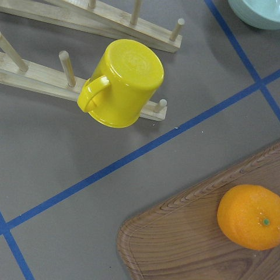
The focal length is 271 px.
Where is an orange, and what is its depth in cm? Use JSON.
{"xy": [253, 217], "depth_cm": 29.3}
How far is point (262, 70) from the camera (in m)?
0.383
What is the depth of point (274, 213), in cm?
29.2
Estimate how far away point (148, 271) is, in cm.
33.6
